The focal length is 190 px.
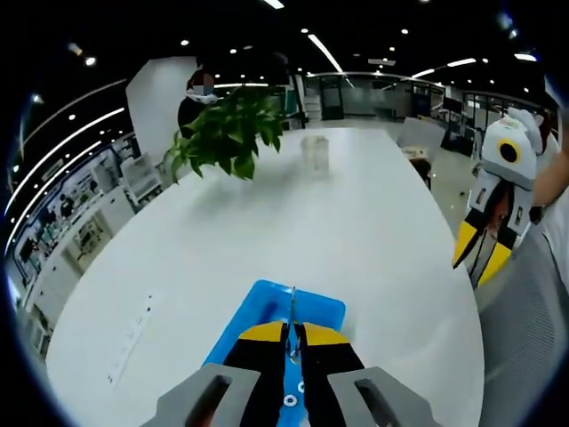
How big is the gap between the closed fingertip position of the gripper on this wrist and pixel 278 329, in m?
0.022

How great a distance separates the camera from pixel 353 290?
0.889 ft

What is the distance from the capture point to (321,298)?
0.214 meters

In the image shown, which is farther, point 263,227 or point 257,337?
point 263,227

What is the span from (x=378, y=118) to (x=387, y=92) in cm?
105.4

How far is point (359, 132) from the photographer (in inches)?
46.37

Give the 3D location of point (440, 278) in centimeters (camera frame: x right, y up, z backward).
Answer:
(25.0, -8.1, -24.7)

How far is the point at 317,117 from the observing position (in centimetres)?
560.7

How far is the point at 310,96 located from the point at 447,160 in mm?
4728

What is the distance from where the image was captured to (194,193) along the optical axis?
26.61 inches

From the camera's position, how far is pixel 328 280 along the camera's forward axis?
0.294 m

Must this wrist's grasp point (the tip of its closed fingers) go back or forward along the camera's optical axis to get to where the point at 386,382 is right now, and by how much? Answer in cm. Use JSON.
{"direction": "back", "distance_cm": 7.1}

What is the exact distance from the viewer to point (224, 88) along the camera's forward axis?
395.4 cm

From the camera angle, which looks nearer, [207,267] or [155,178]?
[207,267]

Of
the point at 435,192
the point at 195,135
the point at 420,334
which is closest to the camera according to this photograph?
the point at 420,334

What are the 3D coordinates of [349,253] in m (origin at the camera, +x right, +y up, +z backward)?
(0.098, -0.040, -0.330)

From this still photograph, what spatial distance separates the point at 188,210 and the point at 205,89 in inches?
46.55

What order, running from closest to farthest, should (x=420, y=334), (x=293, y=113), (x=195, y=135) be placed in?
(x=420, y=334)
(x=195, y=135)
(x=293, y=113)

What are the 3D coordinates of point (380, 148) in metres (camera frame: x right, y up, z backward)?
(0.431, 0.428, -0.824)

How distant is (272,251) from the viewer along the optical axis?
36.3 cm

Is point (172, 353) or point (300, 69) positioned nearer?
point (172, 353)

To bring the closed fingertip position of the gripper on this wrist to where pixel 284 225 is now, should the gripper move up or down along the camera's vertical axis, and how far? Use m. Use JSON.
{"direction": "up", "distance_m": 0.073}

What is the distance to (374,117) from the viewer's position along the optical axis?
16.449ft

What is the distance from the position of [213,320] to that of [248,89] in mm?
562

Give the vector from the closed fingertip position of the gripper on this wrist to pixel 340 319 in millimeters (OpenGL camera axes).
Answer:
(47, -39, -73)

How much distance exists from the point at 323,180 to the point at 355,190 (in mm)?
119

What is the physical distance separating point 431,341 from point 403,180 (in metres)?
0.503
